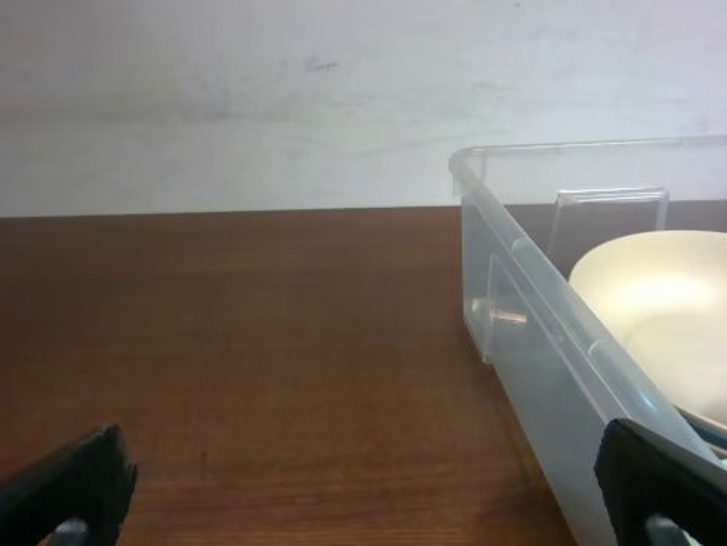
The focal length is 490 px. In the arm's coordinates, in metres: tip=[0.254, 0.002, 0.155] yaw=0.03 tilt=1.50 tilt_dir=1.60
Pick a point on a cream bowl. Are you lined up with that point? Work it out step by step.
Cream bowl: at (724, 328)
Going straight down, the gripper lands: below the picture
Gap right in the picture ≈ 0.252 m
Gap up in the picture ≈ 0.216 m
Picture right, in the arm's axes = (cos(yaw), sin(yaw)) = (cos(0.03), sin(0.03)) = (1.000, 0.030)
Picture up, in the arm's axes = (-sin(yaw), cos(yaw)) = (-0.030, 1.000)
Move = gap right * picture right + gap up * picture up = 0.252 * (1.000, 0.030) + 0.216 * (-0.030, 1.000) = (0.246, 0.224) m
New position = tip + move = (0.254, 0.002) + (0.246, 0.224) = (0.500, 0.226) m
Distance to move = sqrt(0.246^2 + 0.224^2) = 0.333 m
Lined up (within 0.02 m)? 0.333 >= 0.02, so no
